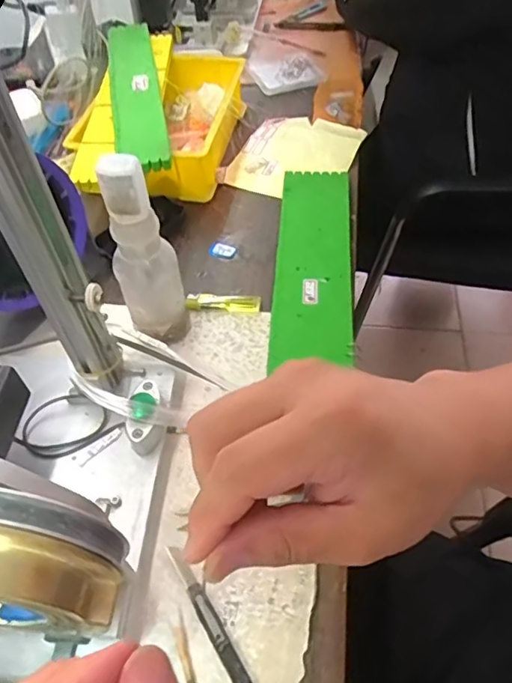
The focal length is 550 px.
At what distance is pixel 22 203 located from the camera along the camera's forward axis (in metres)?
0.324

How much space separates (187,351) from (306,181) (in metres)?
0.279

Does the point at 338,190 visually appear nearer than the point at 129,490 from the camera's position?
No

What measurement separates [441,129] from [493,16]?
0.500 feet

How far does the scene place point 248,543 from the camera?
20.3cm

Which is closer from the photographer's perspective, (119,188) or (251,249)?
(119,188)

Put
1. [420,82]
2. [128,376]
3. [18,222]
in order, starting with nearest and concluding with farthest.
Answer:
[18,222], [128,376], [420,82]

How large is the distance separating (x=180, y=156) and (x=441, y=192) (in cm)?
42.8

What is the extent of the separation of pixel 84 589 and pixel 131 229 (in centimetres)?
28.4

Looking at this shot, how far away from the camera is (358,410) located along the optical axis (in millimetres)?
196

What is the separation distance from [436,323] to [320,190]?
857mm

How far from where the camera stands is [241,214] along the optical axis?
2.182 feet

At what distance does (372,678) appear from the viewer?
18.87 inches

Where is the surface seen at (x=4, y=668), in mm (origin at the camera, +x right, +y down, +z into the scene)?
(-167, 217, 363)

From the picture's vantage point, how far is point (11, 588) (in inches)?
9.54

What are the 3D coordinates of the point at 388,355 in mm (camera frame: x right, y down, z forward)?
(330, 35, 1367)

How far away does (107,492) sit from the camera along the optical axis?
43.5 centimetres

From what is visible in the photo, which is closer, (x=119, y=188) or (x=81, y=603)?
(x=81, y=603)

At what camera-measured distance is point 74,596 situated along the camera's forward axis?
0.266 m

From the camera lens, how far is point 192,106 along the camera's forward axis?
0.724m

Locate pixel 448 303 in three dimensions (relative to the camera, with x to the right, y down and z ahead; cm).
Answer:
(48.5, -9.5, 137.5)

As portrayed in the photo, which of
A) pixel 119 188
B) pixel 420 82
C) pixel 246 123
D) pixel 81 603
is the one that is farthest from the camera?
pixel 420 82

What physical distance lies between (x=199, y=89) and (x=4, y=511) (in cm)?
65.6
